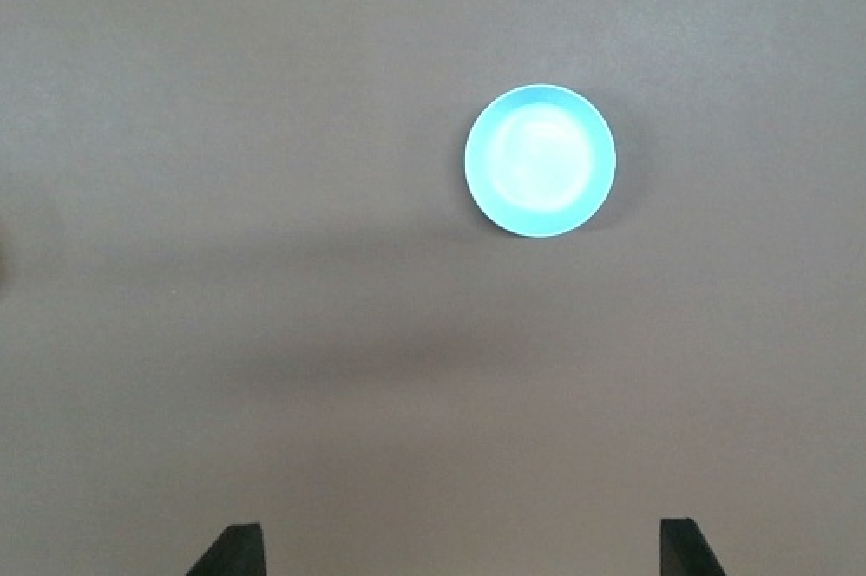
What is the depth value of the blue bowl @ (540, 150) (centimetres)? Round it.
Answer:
Roughly 56 cm from the viewpoint.
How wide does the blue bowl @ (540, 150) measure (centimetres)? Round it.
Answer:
Best guess: 12 cm.
